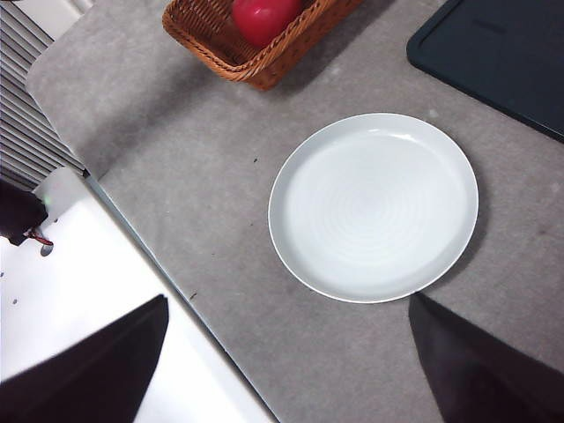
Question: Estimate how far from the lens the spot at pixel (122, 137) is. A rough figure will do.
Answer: 528mm

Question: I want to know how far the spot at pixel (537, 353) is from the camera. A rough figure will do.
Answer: 286mm

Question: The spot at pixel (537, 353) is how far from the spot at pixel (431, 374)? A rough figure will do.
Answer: 235mm

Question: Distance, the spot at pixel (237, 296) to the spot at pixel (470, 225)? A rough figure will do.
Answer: 218mm

